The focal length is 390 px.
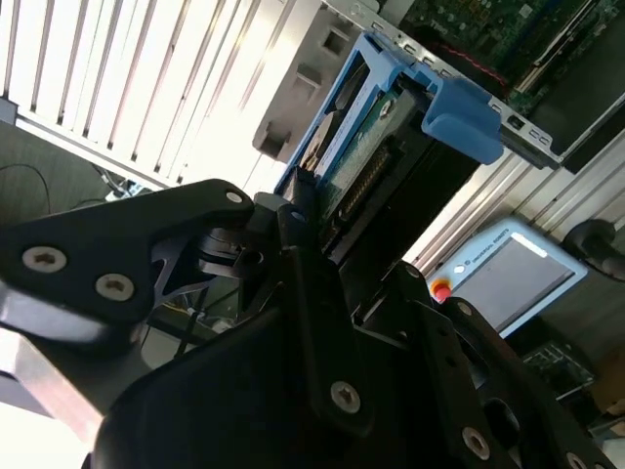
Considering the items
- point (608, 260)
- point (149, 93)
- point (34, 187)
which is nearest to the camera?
point (149, 93)

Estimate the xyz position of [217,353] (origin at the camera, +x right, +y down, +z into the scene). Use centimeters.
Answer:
(-1.7, 2.2, 6.9)

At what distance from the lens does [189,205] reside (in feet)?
0.321

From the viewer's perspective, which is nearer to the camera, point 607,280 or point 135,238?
point 135,238

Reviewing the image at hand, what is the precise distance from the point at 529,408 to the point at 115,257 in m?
0.101

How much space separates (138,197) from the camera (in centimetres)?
9.2

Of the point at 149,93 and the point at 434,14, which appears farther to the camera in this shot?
the point at 149,93

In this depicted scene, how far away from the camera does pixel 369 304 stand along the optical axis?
4.90 inches

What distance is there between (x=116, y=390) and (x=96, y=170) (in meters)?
1.728

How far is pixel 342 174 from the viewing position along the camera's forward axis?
0.135 m

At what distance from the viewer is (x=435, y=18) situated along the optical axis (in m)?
0.489

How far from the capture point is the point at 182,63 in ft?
1.799

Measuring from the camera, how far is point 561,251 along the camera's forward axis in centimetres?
66.2

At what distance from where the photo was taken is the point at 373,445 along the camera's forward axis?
68 millimetres

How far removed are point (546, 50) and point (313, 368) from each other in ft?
1.703

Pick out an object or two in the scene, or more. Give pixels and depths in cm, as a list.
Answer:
- disk (356, 147): 13.4 cm

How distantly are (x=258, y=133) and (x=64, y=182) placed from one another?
1360mm

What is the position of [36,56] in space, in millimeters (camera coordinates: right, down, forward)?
(-393, -253, 549)
